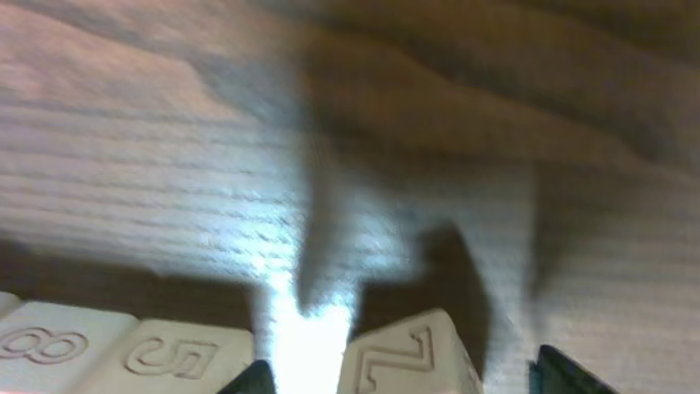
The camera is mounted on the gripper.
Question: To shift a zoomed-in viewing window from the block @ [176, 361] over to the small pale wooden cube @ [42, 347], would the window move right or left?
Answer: left

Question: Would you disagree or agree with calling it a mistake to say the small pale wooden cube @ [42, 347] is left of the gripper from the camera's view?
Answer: disagree

